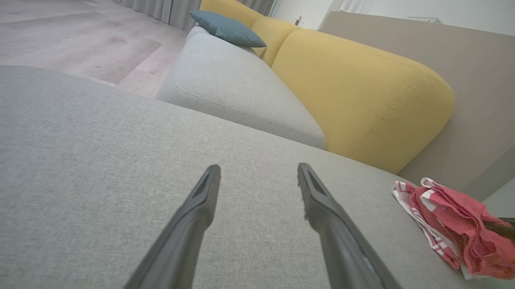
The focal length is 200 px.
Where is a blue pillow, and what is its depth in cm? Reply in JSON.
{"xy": [222, 26], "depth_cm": 141.2}
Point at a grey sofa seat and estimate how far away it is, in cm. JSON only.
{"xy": [110, 151], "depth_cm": 19.7}
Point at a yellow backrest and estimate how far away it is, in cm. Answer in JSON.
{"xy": [376, 98], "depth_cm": 61.8}
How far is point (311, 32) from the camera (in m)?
1.203
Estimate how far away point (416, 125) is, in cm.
62.3
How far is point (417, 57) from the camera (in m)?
0.838
